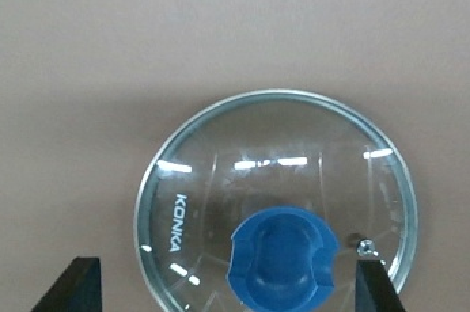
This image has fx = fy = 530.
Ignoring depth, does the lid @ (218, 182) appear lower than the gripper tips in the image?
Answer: No.
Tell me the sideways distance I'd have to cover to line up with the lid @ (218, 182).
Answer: Roughly 1.7 cm to the left.
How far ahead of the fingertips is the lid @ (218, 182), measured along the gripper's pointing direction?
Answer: Looks like 15.5 cm.
